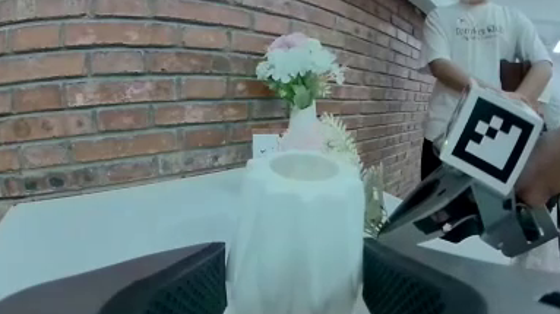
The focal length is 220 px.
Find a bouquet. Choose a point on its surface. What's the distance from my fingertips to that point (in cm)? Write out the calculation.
Where the fingertips would meet: pixel (310, 242), depth ≈ 11.0 cm
Bouquet: pixel (300, 69), depth ≈ 42.9 cm
Forward = object depth - fingertip depth = 42.9 - 11.0 = 31.9 cm
Right of the fingertips ≈ 0.2 cm
Down from the fingertips ≈ -19.9 cm
Straight-line distance = sqrt(forward^2 + right^2 + down^2) = sqrt(31.9^2 + 0.2^2 + (-19.9)^2) = 37.6 cm
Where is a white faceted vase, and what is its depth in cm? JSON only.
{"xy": [296, 249], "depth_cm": 7.5}
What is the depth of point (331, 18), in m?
0.658
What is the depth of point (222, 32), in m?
0.475
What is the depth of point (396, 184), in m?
1.269
